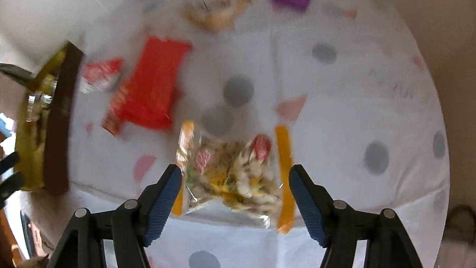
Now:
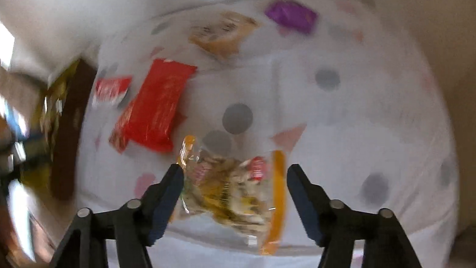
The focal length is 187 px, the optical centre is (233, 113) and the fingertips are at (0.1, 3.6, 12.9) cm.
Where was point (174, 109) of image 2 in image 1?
[171, 86]
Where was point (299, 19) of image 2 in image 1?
out of view
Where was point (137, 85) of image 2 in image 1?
[130, 64]
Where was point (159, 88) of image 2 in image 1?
[154, 67]
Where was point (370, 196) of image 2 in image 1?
[371, 165]
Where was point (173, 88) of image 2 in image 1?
[168, 65]
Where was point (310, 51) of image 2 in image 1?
[306, 27]
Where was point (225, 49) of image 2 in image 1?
[221, 25]
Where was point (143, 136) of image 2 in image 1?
[139, 116]
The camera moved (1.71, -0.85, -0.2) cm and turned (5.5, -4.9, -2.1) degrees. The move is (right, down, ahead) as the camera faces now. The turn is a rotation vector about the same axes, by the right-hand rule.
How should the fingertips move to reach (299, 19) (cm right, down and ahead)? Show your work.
Match in image 1: out of view, so can't triangulate
Estimated depth ≈ 20.0 cm
Right of the camera ≈ 8.1 cm
Down from the camera ≈ -11.7 cm
Offset = (right, down, depth) - fingertips = (8.1, -11.7, 20.0) - (0.1, 3.6, 12.9) = (8.0, -15.3, 7.1) cm
Would closing now pinch that exact spot? no
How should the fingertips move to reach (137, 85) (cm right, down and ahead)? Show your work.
Match in image 1: (130, 64)
Lens distortion: too large to triangulate
Estimated depth ≈ 25.7 cm
Right of the camera ≈ -14.7 cm
Down from the camera ≈ -4.4 cm
Offset = (right, down, depth) - fingertips = (-14.7, -4.4, 25.7) - (0.1, 3.6, 12.9) = (-14.8, -8.0, 12.8) cm
Would closing now pinch that exact spot? no
